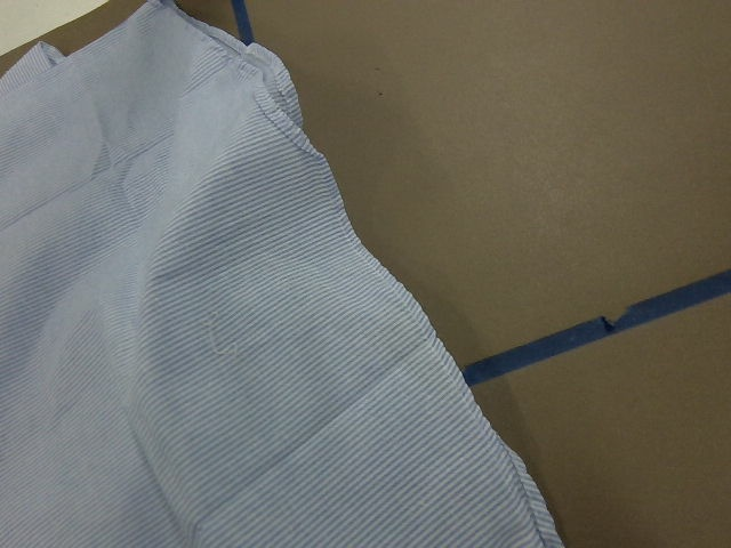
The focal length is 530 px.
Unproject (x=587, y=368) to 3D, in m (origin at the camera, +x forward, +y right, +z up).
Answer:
(0.239, 0.100, -0.043)

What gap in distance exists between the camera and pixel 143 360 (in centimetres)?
24.4

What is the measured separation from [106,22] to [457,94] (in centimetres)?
31.5

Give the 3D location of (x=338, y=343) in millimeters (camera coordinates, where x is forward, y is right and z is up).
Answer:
(249, -13, -33)

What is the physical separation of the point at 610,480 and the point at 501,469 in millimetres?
45

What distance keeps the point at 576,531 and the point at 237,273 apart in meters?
0.193

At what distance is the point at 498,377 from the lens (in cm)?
24.7

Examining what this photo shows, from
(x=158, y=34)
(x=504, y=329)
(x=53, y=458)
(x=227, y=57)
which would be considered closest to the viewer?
(x=504, y=329)

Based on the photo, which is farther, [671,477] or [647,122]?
[647,122]

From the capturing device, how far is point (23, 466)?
282 millimetres

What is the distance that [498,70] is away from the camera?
0.319 m

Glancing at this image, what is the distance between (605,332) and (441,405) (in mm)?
83

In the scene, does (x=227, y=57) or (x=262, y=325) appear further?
(x=227, y=57)

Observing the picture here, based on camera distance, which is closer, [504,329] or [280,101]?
[504,329]

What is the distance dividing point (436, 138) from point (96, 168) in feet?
0.780

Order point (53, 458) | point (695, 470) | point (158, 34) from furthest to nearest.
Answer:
point (158, 34) > point (53, 458) > point (695, 470)

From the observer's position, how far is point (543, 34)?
0.321 m

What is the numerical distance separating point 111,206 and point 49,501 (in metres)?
0.182

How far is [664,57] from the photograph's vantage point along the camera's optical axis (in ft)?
0.961

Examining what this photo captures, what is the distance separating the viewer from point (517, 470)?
8.92 inches

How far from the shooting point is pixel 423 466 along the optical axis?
0.230 m

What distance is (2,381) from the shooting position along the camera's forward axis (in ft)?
1.032

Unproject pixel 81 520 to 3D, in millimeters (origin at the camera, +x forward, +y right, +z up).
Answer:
(258, -140, -122)
